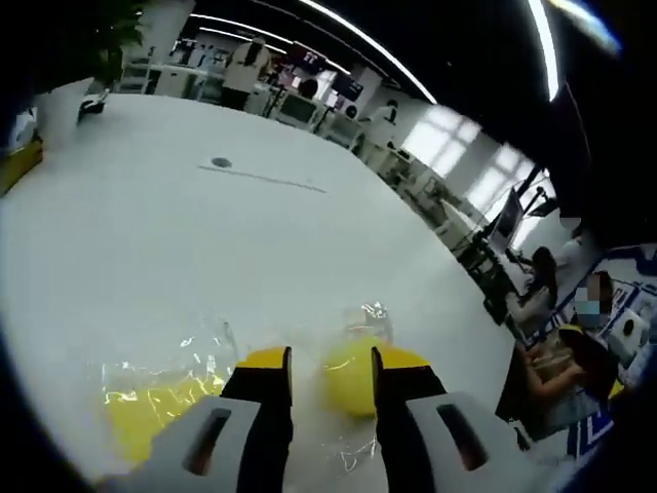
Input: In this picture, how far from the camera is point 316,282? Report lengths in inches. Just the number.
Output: 10.3
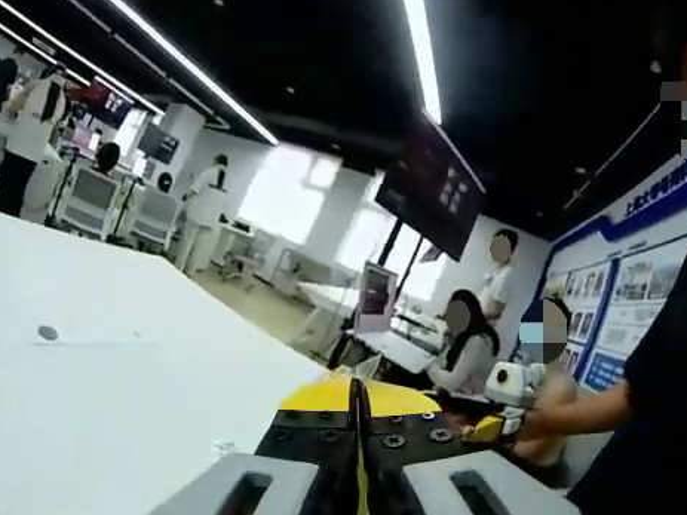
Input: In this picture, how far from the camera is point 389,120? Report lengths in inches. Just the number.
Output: 144.4
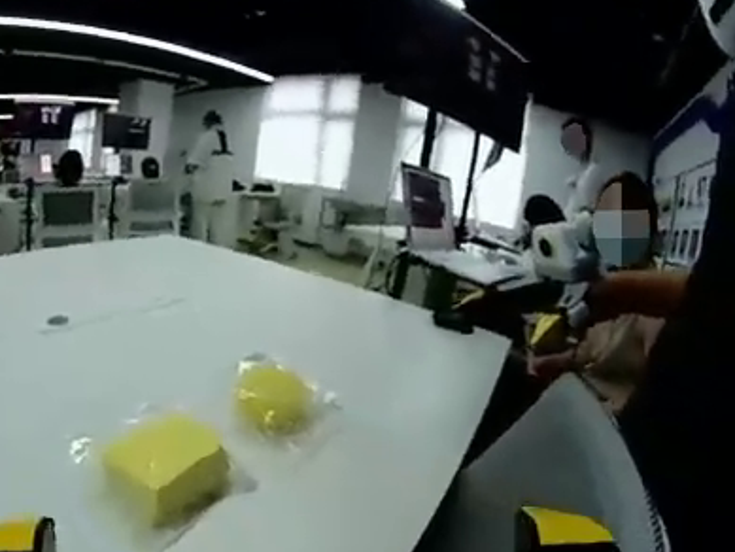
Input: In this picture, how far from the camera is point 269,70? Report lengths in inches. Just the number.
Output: 208.4
